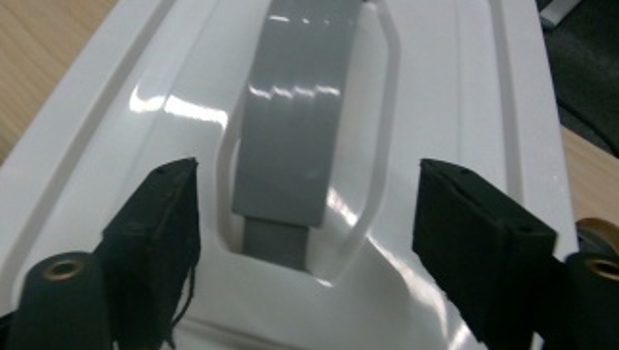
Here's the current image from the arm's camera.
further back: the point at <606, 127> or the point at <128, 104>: The point at <606, 127>
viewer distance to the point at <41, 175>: 6.4 inches
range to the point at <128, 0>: 8.9 inches
